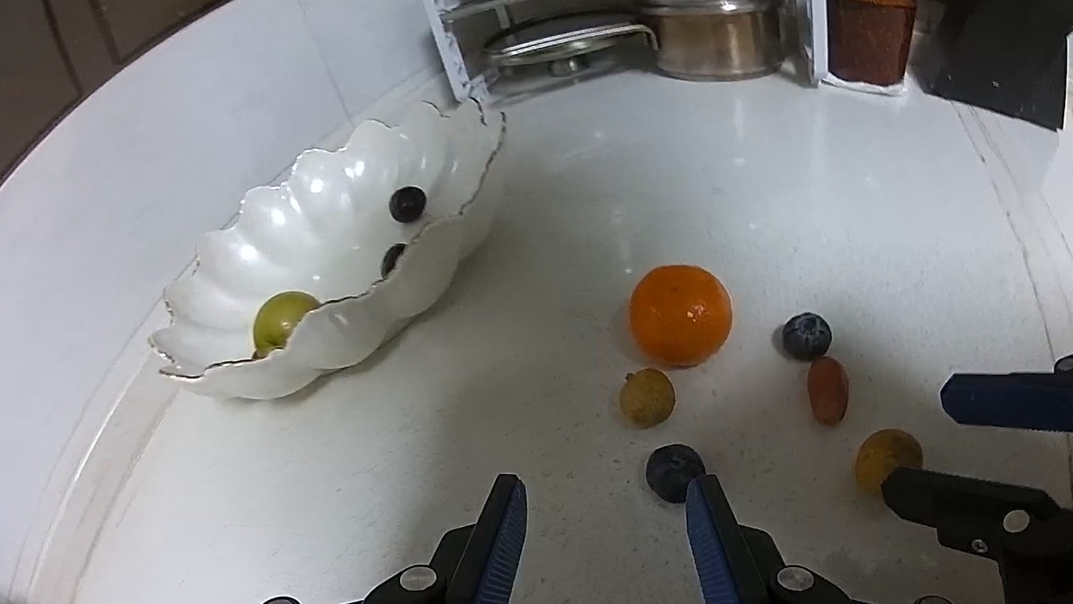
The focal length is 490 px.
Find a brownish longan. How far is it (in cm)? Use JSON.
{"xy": [648, 398], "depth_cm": 19.0}
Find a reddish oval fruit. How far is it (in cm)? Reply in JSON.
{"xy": [828, 390], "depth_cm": 18.0}
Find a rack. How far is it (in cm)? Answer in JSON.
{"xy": [813, 9], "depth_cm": 32.2}
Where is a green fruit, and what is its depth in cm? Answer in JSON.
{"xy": [282, 318], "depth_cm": 22.4}
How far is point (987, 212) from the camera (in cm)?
24.7
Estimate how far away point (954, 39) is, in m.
0.313
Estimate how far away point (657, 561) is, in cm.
16.5
